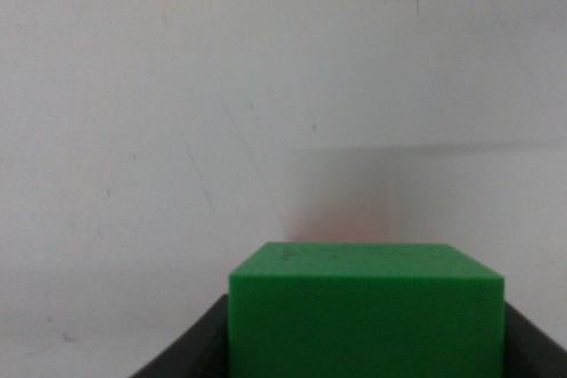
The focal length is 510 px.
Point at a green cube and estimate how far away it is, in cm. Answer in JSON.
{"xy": [366, 321], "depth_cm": 9.9}
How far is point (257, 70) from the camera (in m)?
0.230
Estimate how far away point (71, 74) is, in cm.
23.0
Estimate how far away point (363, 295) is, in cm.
9.9
